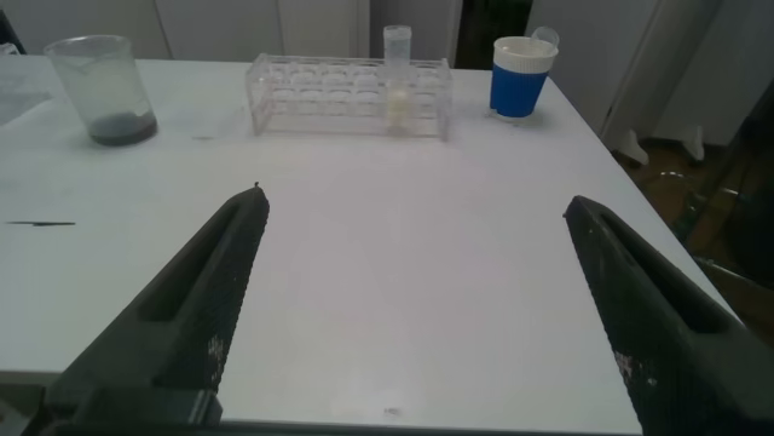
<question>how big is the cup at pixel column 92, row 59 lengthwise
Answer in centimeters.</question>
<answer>Around 12.1cm</answer>
